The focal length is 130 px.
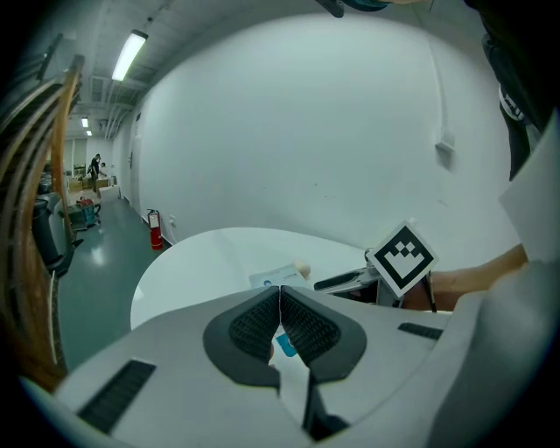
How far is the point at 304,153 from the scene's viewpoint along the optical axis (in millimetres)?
562

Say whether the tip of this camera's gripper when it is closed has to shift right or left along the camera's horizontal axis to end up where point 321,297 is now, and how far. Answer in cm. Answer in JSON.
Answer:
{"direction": "right", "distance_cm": 2.2}

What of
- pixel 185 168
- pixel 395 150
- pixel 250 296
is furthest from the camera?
pixel 185 168

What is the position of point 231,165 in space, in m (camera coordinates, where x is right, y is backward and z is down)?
(-0.275, -0.728, -0.319)

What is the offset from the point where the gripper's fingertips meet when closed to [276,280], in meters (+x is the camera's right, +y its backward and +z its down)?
(-0.012, -0.138, 0.066)

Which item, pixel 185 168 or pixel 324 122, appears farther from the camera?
pixel 185 168

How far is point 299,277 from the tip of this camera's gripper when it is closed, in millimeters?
181

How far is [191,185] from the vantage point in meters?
0.915

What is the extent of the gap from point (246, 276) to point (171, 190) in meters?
1.304

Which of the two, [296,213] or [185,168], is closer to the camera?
[296,213]

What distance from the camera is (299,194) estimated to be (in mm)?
612

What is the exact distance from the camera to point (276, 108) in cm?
55.6

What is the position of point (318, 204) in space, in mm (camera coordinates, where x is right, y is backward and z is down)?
(181, -587, -71)

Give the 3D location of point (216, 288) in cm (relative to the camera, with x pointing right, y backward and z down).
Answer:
(-12.2, -23.2, 13.6)

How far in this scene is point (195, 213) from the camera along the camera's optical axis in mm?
956

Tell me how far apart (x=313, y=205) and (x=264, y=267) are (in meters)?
0.383

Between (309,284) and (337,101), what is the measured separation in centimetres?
72.6

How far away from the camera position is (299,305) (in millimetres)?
76

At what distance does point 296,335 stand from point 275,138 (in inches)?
27.96

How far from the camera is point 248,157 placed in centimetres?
67.3

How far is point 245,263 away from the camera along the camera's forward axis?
32.6 cm

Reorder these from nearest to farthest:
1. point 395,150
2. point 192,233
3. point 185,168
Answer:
point 395,150 → point 185,168 → point 192,233

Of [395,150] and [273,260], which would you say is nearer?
[273,260]

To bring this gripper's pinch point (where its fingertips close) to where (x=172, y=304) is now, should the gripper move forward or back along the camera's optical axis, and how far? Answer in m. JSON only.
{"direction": "forward", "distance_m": 0.059}

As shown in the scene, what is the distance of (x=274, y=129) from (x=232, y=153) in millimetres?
285

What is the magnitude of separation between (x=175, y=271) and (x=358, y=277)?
0.352 meters

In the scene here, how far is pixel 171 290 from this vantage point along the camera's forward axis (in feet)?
0.629
